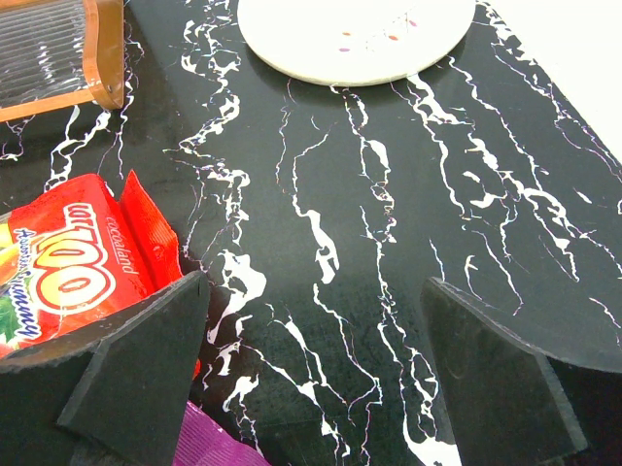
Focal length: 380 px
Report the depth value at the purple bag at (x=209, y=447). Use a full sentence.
In camera coordinates, the purple bag at (x=209, y=447) has a depth of 16.7cm.
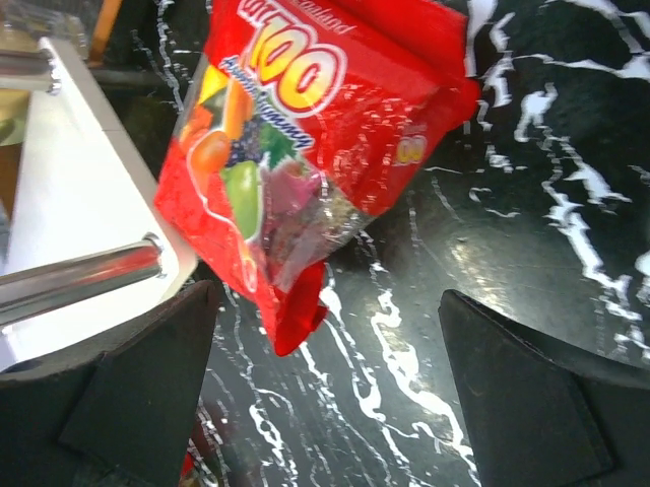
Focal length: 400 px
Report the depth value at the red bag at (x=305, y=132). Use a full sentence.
In camera coordinates, the red bag at (x=305, y=132) has a depth of 14.9cm.
